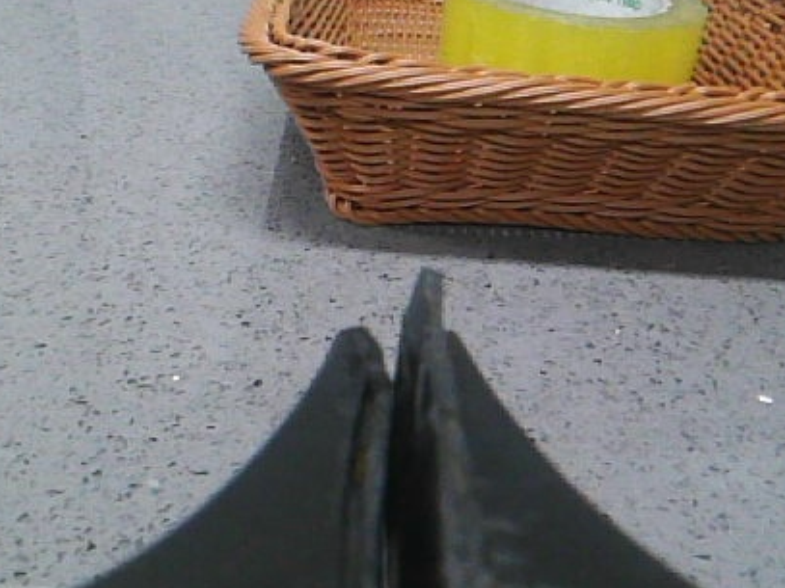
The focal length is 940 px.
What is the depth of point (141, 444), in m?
0.225
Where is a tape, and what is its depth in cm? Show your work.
Location: (571, 22)
Edges: (444, 9), (703, 32)
Span in pixels = √((703 - 444)² + (32 - 9)²) = 260 px
True span ≈ 10.5 cm
Depth = focal length × true span / span in pixels = 940 × 10.5 / 260 = 38.0 cm
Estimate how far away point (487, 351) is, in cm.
27.1
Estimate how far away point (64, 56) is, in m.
0.469
